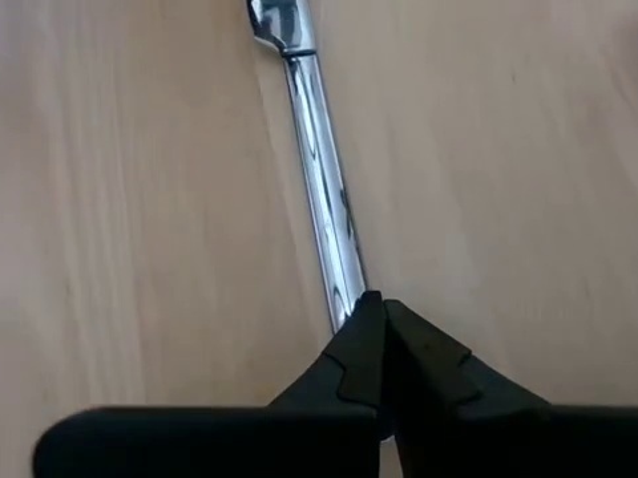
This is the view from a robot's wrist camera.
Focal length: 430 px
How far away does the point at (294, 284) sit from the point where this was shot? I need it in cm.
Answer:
~8.6 cm
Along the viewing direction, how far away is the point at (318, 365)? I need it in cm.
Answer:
~7.0 cm
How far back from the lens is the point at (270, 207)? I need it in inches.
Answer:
~3.5 in
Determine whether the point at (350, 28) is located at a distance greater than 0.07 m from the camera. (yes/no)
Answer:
yes
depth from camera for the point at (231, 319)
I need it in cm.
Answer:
~8.6 cm
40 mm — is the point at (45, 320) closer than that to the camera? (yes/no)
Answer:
no
